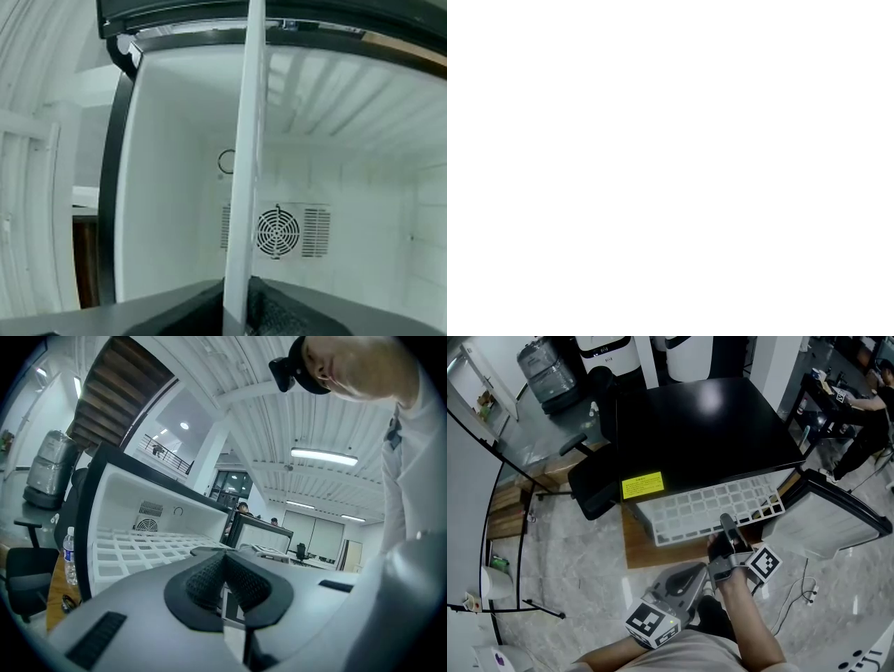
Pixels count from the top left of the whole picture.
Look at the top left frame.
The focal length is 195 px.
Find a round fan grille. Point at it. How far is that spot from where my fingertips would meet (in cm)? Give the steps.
Where the fingertips would meet: pixel (227, 274), depth ≈ 10.7 cm
Round fan grille: pixel (277, 231), depth ≈ 33.6 cm
Forward = object depth - fingertip depth = 33.6 - 10.7 = 22.9 cm
Right of the fingertips ≈ 7.2 cm
Down from the fingertips ≈ 3.4 cm
Total distance = √(forward² + right² + down²) = √(22.9² + 7.2² + 3.4²) = 24.2 cm
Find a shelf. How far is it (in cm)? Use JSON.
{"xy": [243, 172], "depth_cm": 9.3}
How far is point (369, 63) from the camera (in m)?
0.139
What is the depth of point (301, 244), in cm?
33.4
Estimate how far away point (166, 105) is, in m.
0.201
